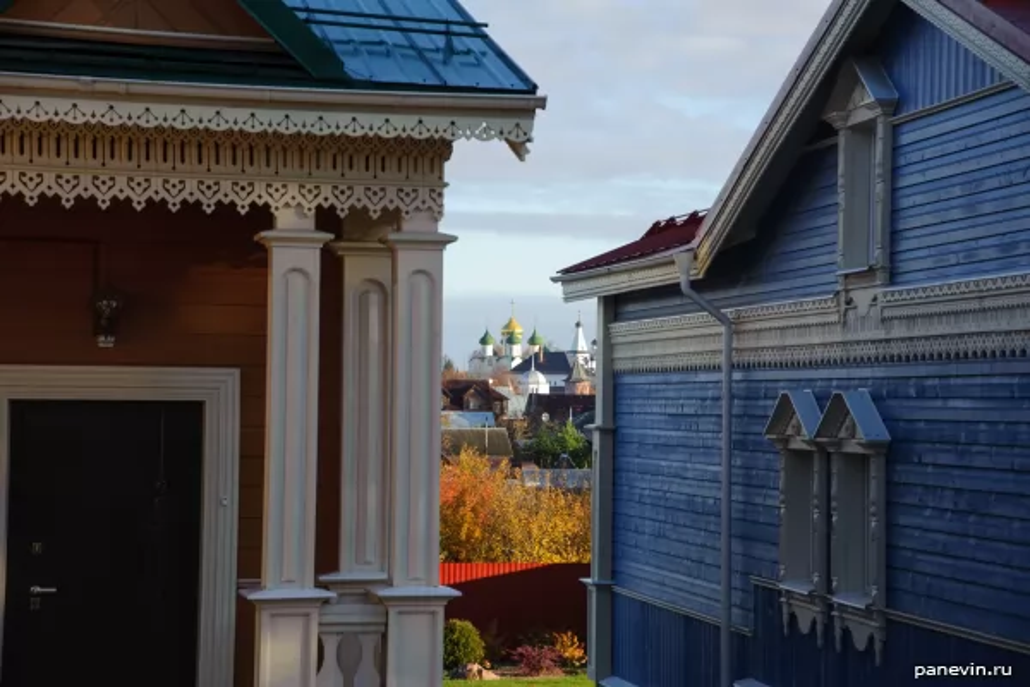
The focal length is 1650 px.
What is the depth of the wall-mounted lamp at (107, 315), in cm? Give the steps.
Edge pixels: (110, 290), (102, 347)
Physical size ≈ 32.9 cm
Size in the image = √((110 - 102)² + (347 - 290)²) = 58 px
Depth = focal length · physical size / size in the image = 1650 · 32.9 / 58 = 935.9 cm
